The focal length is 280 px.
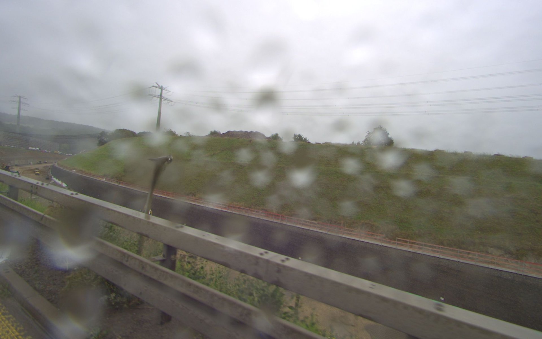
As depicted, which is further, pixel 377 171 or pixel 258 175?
pixel 258 175

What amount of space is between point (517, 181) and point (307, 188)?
114 feet

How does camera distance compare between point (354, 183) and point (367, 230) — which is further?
point (354, 183)

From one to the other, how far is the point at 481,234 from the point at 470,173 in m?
17.5

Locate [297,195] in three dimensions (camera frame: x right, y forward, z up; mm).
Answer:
(4993, 54862, -3565)

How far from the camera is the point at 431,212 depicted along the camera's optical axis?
42078 millimetres

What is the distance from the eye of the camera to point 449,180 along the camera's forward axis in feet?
155

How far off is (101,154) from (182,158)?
32.7 inches

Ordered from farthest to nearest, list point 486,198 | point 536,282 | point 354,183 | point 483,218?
1. point 354,183
2. point 486,198
3. point 483,218
4. point 536,282

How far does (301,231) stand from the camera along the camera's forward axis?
45.3 m

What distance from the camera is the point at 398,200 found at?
152ft

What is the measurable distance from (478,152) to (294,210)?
3842 cm

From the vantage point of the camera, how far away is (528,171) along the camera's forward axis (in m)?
46.8

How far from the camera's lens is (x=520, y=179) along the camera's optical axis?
45764mm

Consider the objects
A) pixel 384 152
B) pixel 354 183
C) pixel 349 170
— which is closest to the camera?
pixel 354 183

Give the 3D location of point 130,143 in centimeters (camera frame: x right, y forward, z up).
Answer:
(-151, 296, 35)

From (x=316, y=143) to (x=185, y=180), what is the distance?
249ft

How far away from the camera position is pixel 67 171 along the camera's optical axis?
2.68 meters

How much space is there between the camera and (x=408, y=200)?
45.6 m

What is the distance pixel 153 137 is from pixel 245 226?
4993 cm

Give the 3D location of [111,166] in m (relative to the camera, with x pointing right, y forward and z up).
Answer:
(-1.66, 2.89, 0.10)

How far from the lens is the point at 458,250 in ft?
118

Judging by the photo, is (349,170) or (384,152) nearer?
(349,170)
